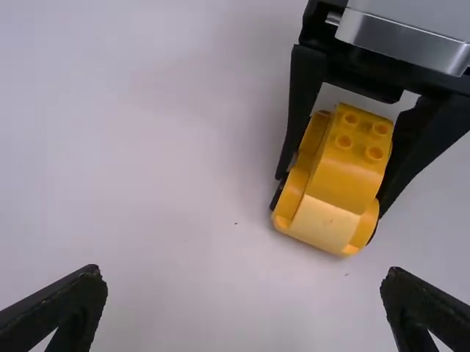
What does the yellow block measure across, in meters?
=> 0.049 m.
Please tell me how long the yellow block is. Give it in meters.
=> 0.081 m.
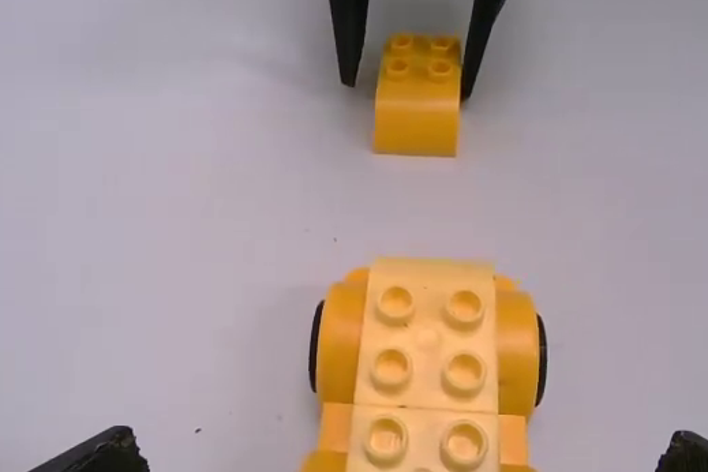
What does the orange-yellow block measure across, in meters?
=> 0.030 m.
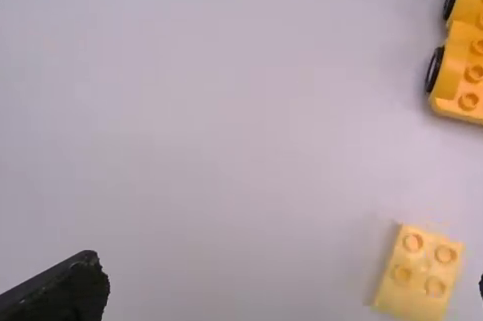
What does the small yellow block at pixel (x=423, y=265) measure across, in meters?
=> 0.032 m.
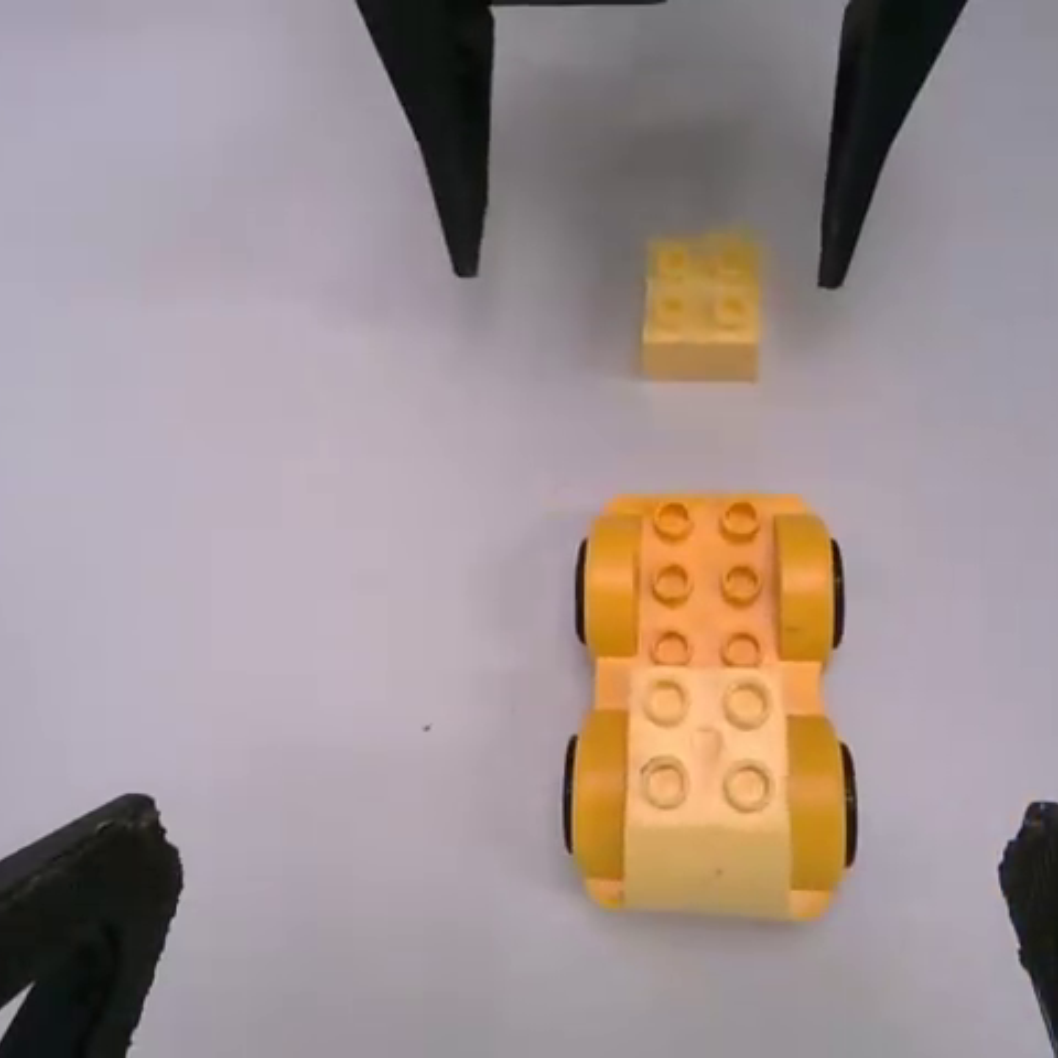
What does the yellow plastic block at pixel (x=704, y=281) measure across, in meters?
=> 0.030 m.
